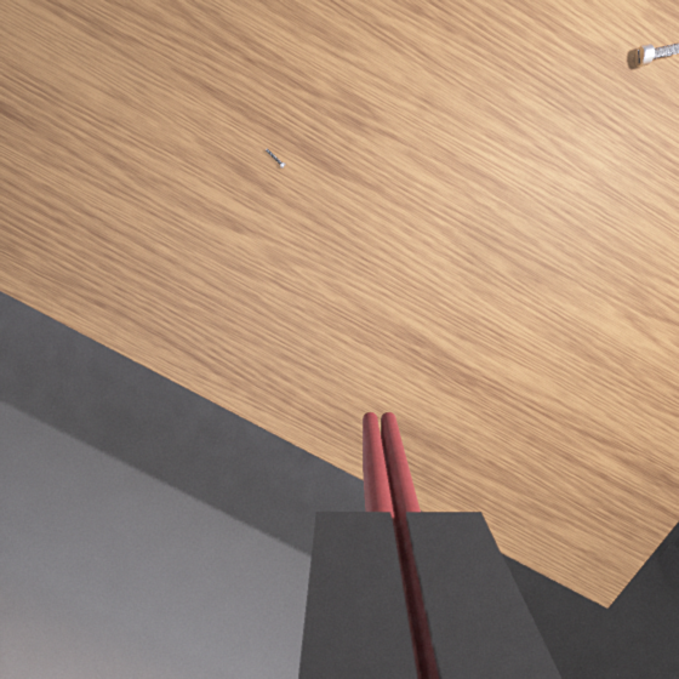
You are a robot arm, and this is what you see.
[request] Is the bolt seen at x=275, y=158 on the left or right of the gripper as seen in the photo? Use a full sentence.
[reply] To bring the tool in line with the bolt seen at x=275, y=158, nudge it left.
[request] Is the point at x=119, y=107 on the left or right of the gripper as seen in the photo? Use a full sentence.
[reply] To bring the tool in line with the point at x=119, y=107, nudge it left.
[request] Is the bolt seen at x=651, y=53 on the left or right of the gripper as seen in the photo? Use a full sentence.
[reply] To bring the tool in line with the bolt seen at x=651, y=53, nudge it right.
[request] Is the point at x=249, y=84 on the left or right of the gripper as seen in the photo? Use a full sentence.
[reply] To bring the tool in line with the point at x=249, y=84, nudge it left.
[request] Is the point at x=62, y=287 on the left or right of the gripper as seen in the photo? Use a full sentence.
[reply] To bring the tool in line with the point at x=62, y=287, nudge it left.
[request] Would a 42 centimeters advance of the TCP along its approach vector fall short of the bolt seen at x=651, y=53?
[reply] no
